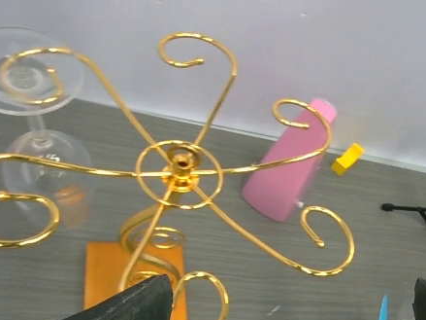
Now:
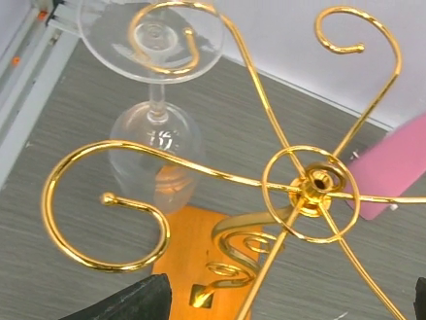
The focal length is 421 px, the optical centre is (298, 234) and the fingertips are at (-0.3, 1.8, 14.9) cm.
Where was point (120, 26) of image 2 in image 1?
out of view
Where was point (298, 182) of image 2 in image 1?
[167, 168]
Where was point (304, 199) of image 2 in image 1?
[174, 180]
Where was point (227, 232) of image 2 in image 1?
[130, 232]
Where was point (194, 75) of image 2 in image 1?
[64, 103]
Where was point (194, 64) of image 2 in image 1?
[60, 93]
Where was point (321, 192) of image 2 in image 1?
[184, 168]
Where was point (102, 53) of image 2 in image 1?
out of view
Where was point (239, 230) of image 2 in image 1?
[138, 226]
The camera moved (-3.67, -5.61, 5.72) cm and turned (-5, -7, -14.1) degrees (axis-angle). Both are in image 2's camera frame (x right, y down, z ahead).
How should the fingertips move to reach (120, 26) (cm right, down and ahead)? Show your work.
Match in image 1: out of view, so can't triangulate
Estimated depth ≈ 20.4 cm
Right of the camera = (x - centre x) · depth / focal length = (120 - 298) · 20.4 / 421 = -8.6 cm
Down from the camera = (y - centre y) · depth / focal length = (26 - 234) · 20.4 / 421 = -10.1 cm
From the fingertips = (right, down, depth) - fingertips = (-8.6, -10.1, 20.4) - (-0.3, 1.8, 14.9) = (-8.3, -11.9, 5.5) cm
Would closing now pinch that exact spot? no
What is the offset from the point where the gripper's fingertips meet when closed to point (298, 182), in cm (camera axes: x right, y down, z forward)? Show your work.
Match in image 1: (167, 168)
Lens distortion: small
With the camera's turn undone = (167, 168) rotated by (5, 7, 14.1) degrees = (243, 109)
Parallax in y = 109 - 182 = -73 px
Pixels from centre = 109 - 234 = -125 px
Depth = (focal length · move down - pixels from centre · move ahead) / parallax = (421 · (-5.61) - (-125) · 5.72) / (-73) = (-2361.81 - (-715)) / (-73) = -1646.81 / (-73) = 22.6 cm
Right of the camera = (x - centre x) · depth / focal length = (298 - 298) · 22.6 / 421 = 0.0 cm
Down from the camera = (y - centre y) · depth / focal length = (182 - 234) · 22.6 / 421 = -2.8 cm
From the fingertips = (right, down, depth) - fingertips = (0.0, -2.8, 22.6) - (-0.3, 1.8, 14.9) = (0.3, -4.6, 7.7) cm
Would closing now pinch that exact spot? no
